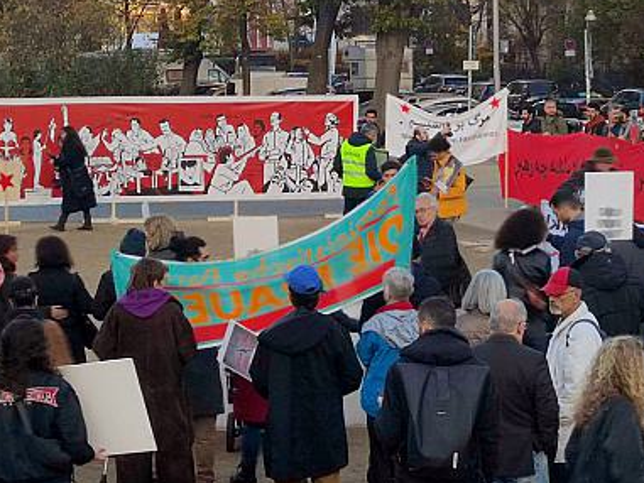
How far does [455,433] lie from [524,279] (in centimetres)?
347

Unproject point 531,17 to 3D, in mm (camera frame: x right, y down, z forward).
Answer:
(8778, -9384, 74892)

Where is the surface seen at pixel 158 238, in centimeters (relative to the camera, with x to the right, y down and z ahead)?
(-107, -2, 1153)

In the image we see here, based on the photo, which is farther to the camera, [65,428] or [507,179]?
[507,179]

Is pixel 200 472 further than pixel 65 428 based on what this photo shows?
Yes

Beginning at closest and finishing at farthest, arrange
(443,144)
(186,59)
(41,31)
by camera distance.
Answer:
(443,144)
(41,31)
(186,59)

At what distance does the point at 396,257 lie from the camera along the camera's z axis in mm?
11639

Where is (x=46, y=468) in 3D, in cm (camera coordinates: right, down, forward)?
(-124, 102, 784)

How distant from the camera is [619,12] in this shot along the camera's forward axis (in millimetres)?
65742

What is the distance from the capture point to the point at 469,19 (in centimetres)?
7427

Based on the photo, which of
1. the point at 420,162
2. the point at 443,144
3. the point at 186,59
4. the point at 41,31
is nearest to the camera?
the point at 443,144

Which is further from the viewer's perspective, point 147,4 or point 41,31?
point 147,4

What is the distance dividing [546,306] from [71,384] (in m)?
3.31

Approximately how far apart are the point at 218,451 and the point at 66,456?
4636 millimetres

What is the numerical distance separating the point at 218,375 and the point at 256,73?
67.8 m

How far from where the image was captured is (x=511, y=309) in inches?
329

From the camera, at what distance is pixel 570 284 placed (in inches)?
358

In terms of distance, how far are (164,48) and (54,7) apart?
14.0 m

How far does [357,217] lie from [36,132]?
54.9ft

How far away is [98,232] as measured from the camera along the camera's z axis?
27044mm

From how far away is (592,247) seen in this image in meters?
10.6

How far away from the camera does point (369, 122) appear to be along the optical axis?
77.2 feet

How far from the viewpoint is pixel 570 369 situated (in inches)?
349
